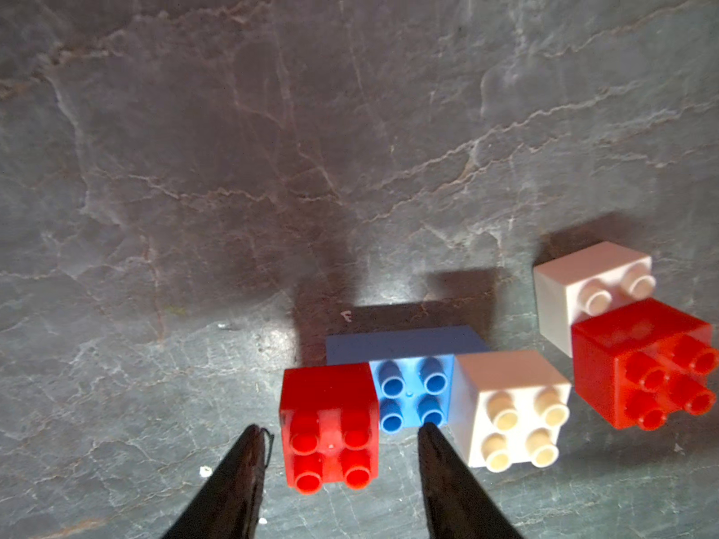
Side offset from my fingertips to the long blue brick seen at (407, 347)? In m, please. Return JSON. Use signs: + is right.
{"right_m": 0.026}
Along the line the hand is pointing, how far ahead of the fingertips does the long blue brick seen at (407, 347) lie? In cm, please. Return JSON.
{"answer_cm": 3.2}
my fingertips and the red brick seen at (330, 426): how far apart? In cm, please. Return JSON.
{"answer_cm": 0.7}
